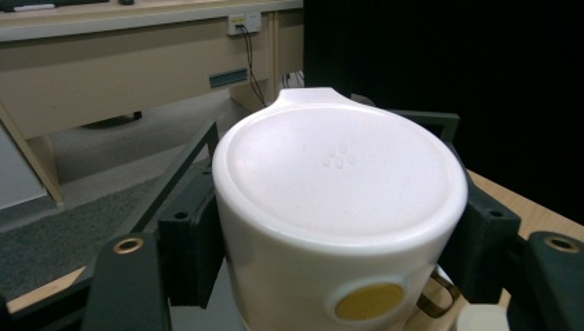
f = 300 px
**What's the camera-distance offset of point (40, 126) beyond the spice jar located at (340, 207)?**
124 cm

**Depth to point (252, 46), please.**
164 cm

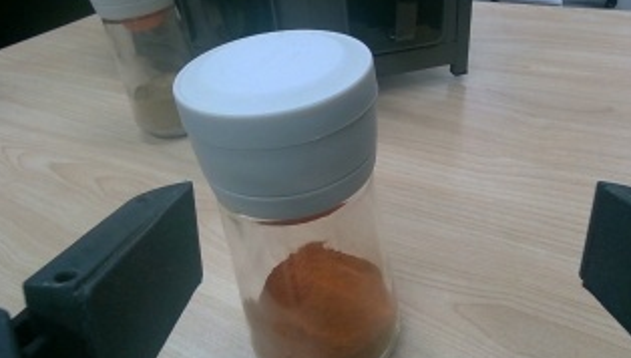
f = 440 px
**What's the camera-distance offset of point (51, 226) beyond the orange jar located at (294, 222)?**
15 cm

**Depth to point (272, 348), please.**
18 cm

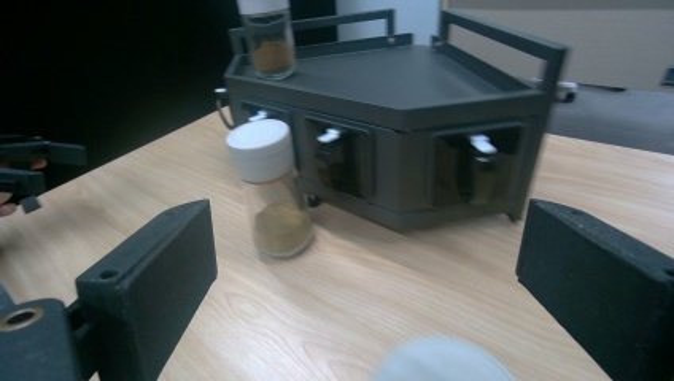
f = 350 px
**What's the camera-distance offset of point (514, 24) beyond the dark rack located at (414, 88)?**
111 cm

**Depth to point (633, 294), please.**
6 cm

